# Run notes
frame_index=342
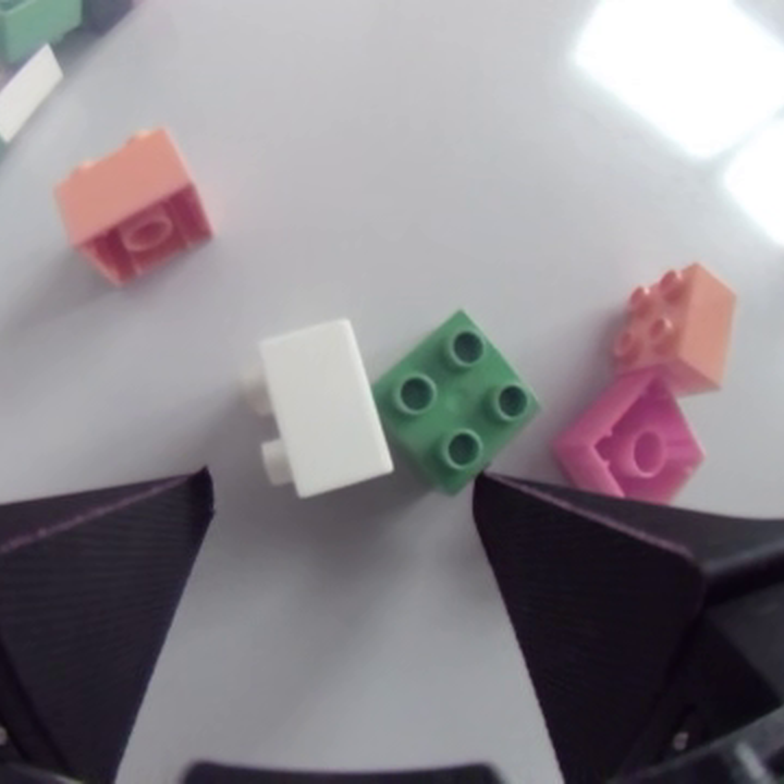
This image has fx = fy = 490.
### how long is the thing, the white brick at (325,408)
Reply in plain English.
End to end, the white brick at (325,408) spans about 3.2 centimeters.

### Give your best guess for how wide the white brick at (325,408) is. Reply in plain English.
Edge to edge, the white brick at (325,408) spans 2.0 centimeters.

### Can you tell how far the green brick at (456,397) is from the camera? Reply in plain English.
The camera depth at the green brick at (456,397) is 10.8 centimeters.

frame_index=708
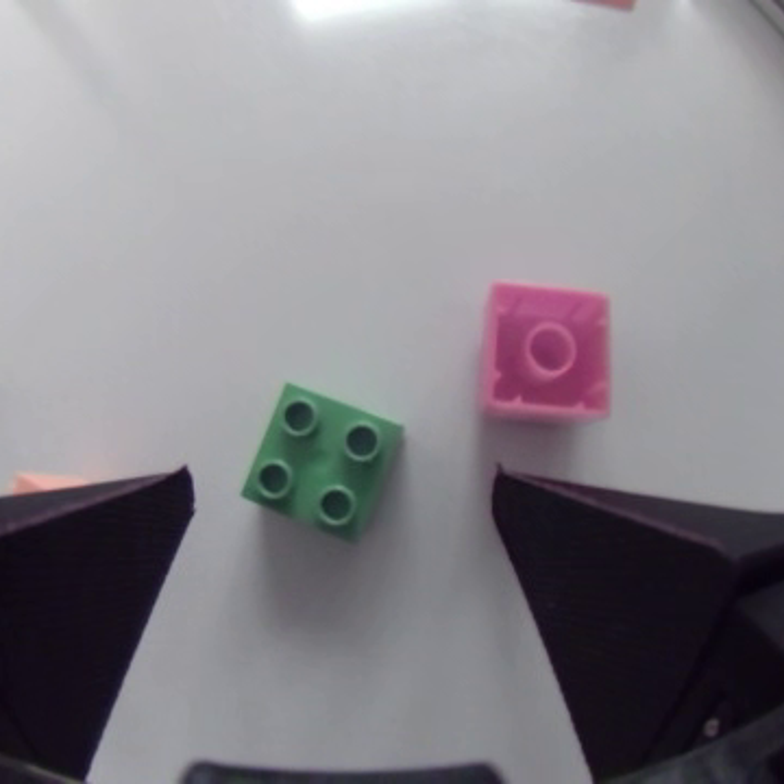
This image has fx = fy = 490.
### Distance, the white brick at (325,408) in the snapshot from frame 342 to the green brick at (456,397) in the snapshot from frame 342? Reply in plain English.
The 3D distance between the white brick at (325,408) in the snapshot from frame 342 and the green brick at (456,397) in the snapshot from frame 342 comes to 3.2 centimeters.

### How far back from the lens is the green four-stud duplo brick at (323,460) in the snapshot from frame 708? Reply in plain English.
The z-distance from the camera to the green four-stud duplo brick at (323,460) in the snapshot from frame 708 is 11.6 centimeters.

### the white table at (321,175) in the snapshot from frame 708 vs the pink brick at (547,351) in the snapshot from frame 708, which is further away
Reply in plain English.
As for the white table at (321,175) in the snapshot from frame 708 and the pink brick at (547,351) in the snapshot from frame 708, the farther away is the white table.

